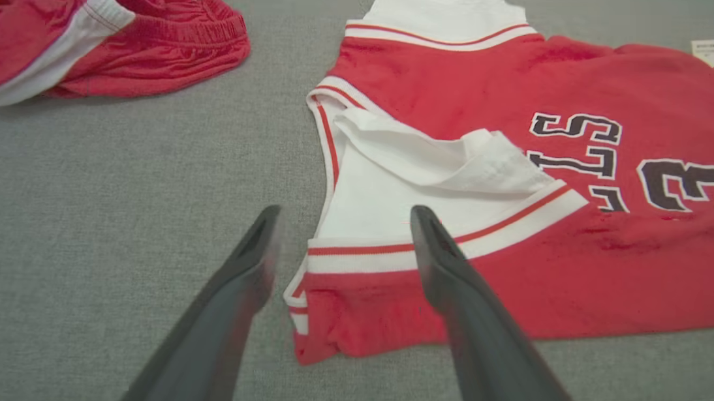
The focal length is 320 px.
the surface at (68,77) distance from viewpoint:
193 millimetres
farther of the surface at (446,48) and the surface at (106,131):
The surface at (446,48)
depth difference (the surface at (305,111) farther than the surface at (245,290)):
147 millimetres
